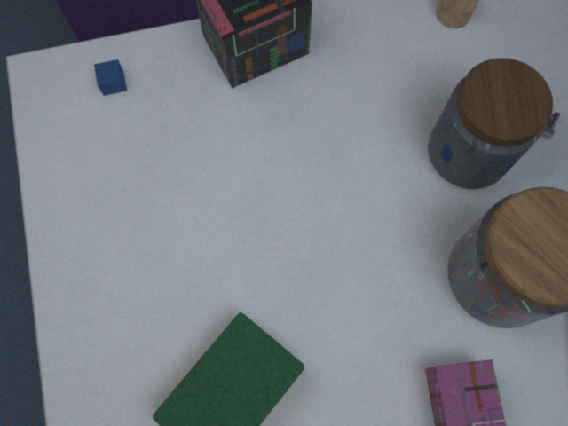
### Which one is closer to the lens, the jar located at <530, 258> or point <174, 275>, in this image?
jar located at <530, 258>

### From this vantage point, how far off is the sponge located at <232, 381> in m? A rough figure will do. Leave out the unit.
0.43

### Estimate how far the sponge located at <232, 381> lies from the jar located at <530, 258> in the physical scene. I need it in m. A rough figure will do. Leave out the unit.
0.22

